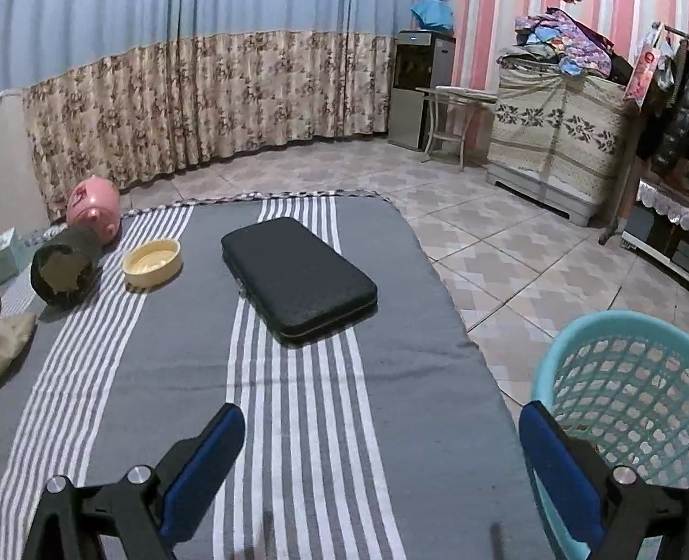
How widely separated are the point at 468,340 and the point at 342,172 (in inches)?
77.40

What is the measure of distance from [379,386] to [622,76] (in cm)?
214.6

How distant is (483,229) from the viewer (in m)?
1.459

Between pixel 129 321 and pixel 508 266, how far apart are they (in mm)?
1261

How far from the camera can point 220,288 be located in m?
0.273

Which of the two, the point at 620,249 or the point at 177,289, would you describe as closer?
the point at 177,289

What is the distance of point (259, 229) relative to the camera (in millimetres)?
319

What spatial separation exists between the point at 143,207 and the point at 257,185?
701mm

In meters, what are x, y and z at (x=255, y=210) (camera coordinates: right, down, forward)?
(-0.106, -0.083, 0.391)

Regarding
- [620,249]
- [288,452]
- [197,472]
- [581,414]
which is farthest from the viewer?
[620,249]

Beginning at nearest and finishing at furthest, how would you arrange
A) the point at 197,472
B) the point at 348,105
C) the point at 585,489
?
the point at 585,489 → the point at 197,472 → the point at 348,105

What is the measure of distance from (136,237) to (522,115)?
2015mm

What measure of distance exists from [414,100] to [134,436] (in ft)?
9.268

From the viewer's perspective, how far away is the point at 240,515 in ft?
0.416

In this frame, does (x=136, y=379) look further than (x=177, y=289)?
No

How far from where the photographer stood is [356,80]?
249.4 cm

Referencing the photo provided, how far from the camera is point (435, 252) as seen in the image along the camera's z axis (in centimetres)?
127.2

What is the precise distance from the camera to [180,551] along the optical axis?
0.348ft

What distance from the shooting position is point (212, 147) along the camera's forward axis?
2.210 metres

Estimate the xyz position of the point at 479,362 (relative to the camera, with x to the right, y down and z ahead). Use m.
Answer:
(0.089, 0.054, 0.208)

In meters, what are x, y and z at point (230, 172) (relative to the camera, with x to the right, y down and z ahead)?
(-0.758, -0.706, 2.085)

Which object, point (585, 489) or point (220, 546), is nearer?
point (585, 489)

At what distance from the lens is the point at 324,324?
225mm
